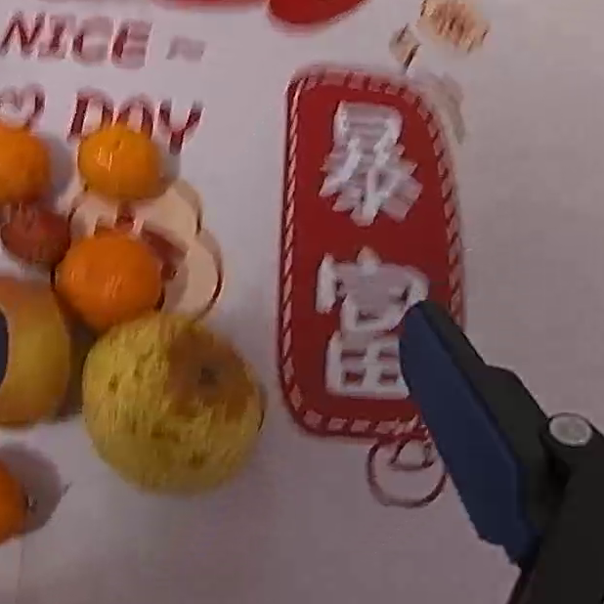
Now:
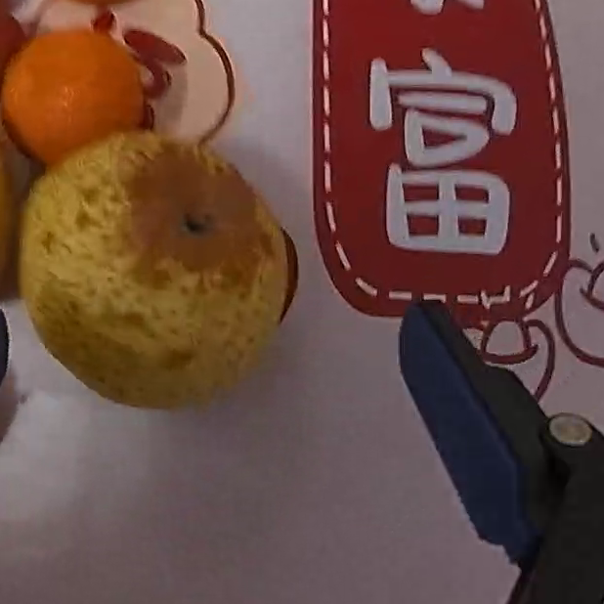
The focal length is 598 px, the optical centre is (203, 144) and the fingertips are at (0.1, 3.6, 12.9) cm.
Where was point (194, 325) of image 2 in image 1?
[209, 441]
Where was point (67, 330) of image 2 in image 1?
[125, 441]
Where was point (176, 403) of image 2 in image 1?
[191, 492]
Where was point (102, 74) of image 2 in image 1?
[137, 270]
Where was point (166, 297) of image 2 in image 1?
[193, 422]
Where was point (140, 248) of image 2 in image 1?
[175, 392]
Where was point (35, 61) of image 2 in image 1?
[89, 257]
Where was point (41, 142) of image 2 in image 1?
[95, 316]
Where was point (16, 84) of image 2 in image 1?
[71, 271]
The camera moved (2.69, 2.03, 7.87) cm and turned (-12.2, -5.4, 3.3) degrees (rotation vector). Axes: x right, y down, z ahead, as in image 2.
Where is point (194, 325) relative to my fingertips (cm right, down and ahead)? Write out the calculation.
Match in image 1: (209, 441)
Lens distortion: large, but it mostly cancels out here
Corrected for the turn = (209, 441) rotated by (12.2, 5.4, -3.3) degrees = (276, 294)
Parallax in x = 276 - 194 = 82 px
Pixels from centre = 276 - 203 = 73 px
Depth = (focal length * move right - pixels from centre * move ahead) / parallax = (598 * 2.69 - 73 * 7.87) / 82 = (1608.62 - 574.51) / 82 = 1034.11 / 82 = 12.6 cm
Right of the camera ~ -0.2 cm
Down from the camera ~ 4.0 cm
From the fingertips = (right, down, depth) - fingertips = (-0.2, 4.0, 12.6) - (0.1, 3.6, 12.9) = (-0.3, 0.4, -0.3) cm
Between the fingers? yes
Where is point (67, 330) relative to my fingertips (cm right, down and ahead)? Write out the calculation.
Match in image 1: (125, 441)
Lens distortion: large, but it mostly cancels out here
Corrected for the turn = (125, 441) rotated by (12.2, 5.4, -3.3) degrees = (198, 296)
Parallax in x = 198 - 67 = 131 px
Pixels from centre = 198 - 203 = -5 px
Depth = (focal length * move right - pixels from centre * move ahead) / parallax = (598 * 2.69 - (-5) * 7.87) / 131 = (1608.62 - (-39.35)) / 131 = 1647.97 / 131 = 12.6 cm
Right of the camera ~ -3.0 cm
Down from the camera ~ 4.1 cm
From the fingertips = (right, down, depth) - fingertips = (-3.0, 4.1, 12.6) - (0.1, 3.6, 12.9) = (-3.1, 0.5, -0.3) cm
Between the fingers? maybe
